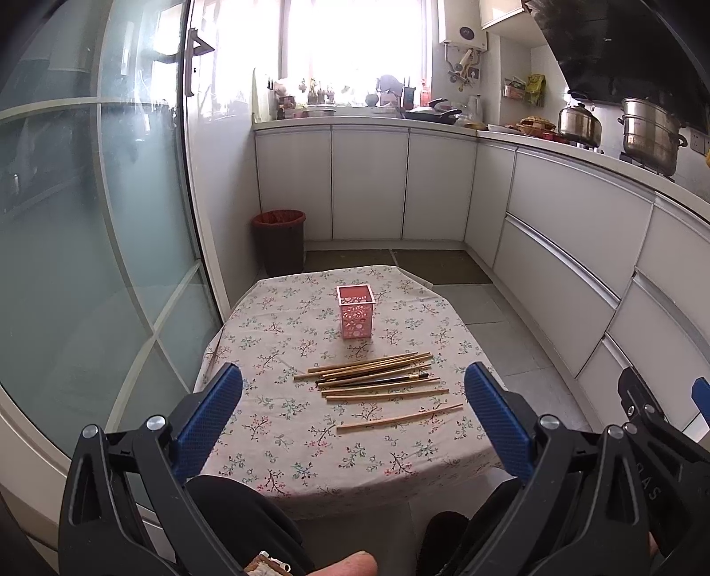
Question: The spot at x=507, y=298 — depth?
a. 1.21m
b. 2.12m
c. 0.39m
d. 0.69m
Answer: a.

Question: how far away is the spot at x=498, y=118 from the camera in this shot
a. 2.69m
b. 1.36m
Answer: b.

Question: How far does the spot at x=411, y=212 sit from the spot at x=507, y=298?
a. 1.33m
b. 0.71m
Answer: b.

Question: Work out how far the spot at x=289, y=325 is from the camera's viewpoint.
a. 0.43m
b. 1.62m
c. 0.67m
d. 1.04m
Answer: c.

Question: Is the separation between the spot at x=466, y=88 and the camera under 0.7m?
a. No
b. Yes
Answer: a.

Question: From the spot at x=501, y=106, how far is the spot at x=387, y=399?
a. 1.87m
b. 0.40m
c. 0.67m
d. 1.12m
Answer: a.

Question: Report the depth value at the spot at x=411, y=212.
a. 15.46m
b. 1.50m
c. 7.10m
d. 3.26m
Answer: b.

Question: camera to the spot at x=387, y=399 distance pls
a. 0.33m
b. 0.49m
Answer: b.

